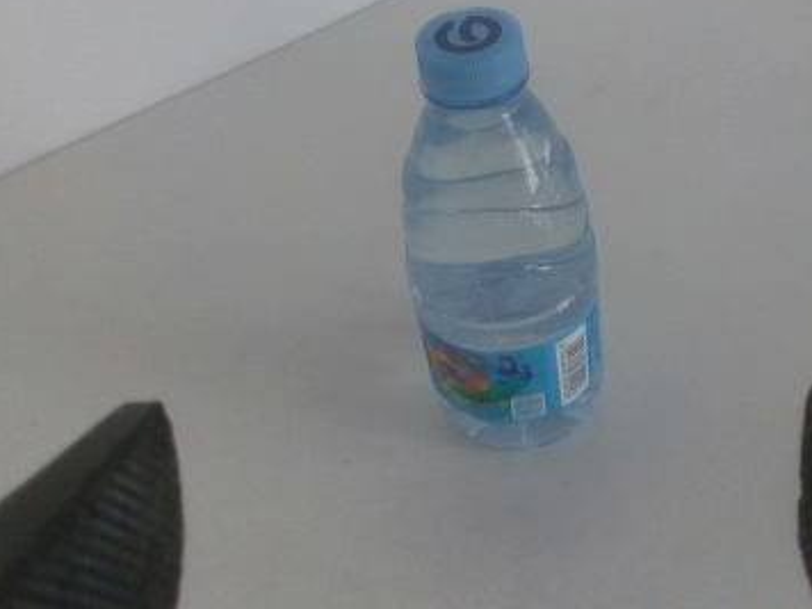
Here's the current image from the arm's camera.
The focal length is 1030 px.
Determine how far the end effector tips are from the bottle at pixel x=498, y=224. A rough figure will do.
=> The separation between the fingertips and the bottle at pixel x=498, y=224 measures 203mm.
